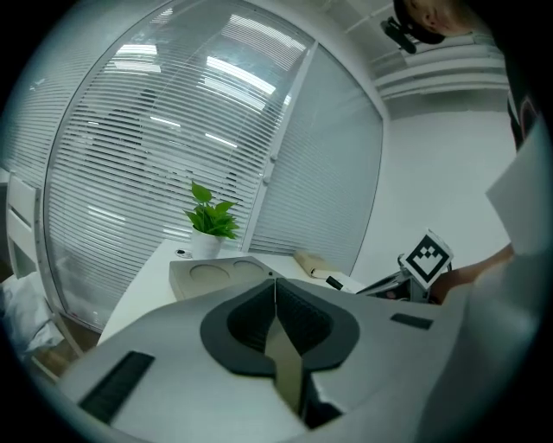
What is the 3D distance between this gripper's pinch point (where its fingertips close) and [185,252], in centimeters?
40.0

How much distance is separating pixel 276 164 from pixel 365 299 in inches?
23.22

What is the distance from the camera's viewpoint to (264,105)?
0.479 metres

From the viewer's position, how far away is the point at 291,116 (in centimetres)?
55.4

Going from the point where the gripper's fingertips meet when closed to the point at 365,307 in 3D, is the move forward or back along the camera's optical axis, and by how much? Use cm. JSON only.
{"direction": "back", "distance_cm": 5.2}

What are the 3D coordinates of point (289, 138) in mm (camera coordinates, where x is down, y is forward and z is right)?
(-395, 575, 69)

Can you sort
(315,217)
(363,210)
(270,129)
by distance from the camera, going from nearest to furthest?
(270,129) → (315,217) → (363,210)

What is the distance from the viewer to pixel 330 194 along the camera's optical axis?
2.520 ft

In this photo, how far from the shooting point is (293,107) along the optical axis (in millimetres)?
520

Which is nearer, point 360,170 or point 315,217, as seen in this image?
point 315,217

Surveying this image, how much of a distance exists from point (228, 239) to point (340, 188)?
2.436 feet

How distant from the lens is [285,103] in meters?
0.516

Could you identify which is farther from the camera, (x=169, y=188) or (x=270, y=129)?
(x=270, y=129)

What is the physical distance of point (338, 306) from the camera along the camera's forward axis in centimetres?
6.2

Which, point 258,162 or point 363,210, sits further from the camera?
point 363,210

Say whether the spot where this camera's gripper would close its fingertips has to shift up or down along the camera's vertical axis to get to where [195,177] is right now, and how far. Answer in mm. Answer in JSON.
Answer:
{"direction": "up", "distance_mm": 207}

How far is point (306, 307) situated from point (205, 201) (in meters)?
0.333

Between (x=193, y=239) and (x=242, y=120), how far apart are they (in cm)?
49.2

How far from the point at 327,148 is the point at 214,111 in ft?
2.066

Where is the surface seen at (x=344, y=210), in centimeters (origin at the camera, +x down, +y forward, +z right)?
(-6.4, 86.5, 48.9)

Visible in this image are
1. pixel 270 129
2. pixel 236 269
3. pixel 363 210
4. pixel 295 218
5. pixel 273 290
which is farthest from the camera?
pixel 363 210

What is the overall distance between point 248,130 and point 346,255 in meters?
1.108

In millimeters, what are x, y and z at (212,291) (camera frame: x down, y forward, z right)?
(121, 192, -106)

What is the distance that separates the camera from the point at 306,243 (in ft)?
2.443

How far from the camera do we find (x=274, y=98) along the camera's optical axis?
48.8cm

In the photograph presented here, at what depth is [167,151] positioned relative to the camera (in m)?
0.353

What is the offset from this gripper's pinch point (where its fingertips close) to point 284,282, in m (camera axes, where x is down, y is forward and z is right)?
(-0.002, -0.011, -0.001)
